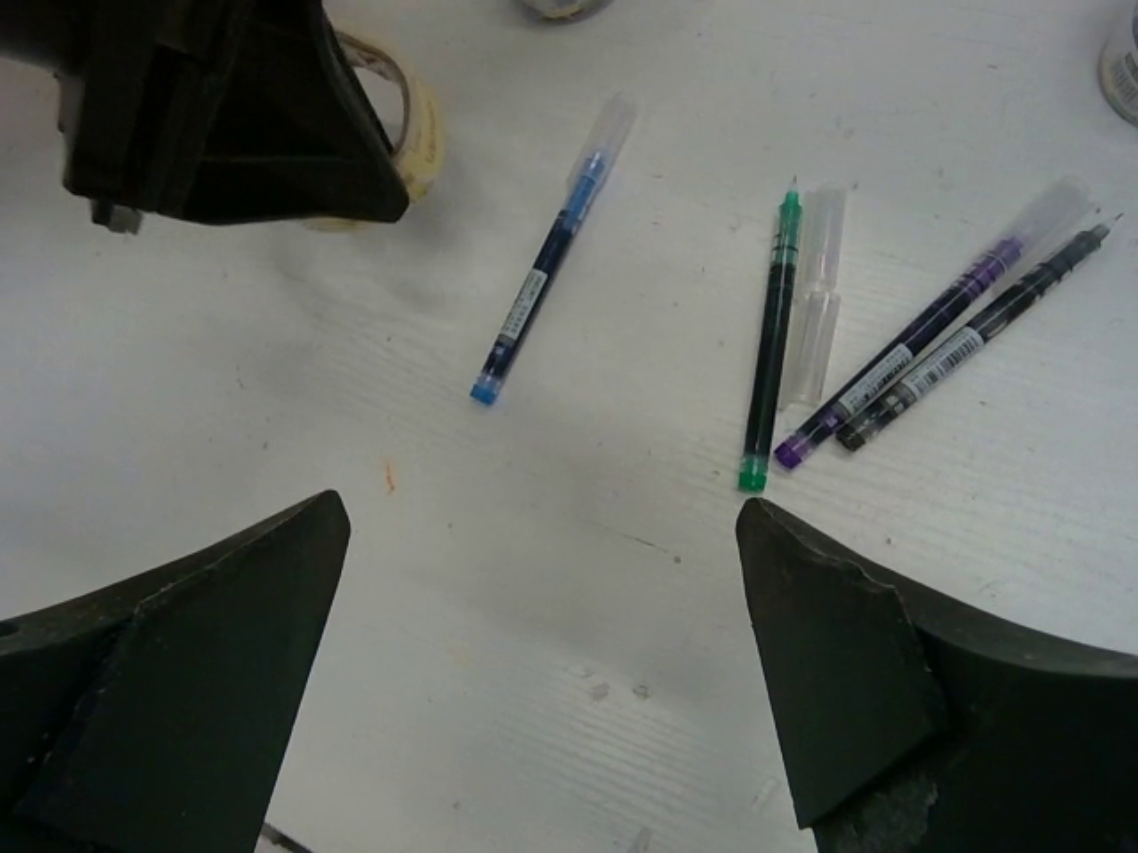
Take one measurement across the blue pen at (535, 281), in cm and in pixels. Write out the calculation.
Actual size ≈ 14.5 cm
Edge pixels: (476, 400), (627, 99)
Apparent size = √((627 - 476)² + (400 - 99)²) = 337 px
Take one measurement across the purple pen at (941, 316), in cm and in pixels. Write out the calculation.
Actual size ≈ 14.7 cm
Edge pixels: (782, 465), (1081, 187)
Apparent size = √((1081 - 782)² + (465 - 187)²) = 408 px
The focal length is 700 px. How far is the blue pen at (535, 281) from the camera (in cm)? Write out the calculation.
Distance = focal length × actual size / apparent size = 700 × 14.5 / 337 = 30.1 cm
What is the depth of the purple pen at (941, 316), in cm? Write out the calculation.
Distance = focal length × actual size / apparent size = 700 × 14.7 / 408 = 25.2 cm
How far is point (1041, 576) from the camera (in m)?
0.226
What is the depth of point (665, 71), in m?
0.296
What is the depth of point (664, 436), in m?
0.265
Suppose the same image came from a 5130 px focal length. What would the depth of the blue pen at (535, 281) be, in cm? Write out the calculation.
Distance = focal length × actual size / apparent size = 5130 × 14.5 / 337 = 220.7 cm
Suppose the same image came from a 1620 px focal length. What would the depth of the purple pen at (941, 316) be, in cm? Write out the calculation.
Distance = focal length × actual size / apparent size = 1620 × 14.7 / 408 = 58.4 cm
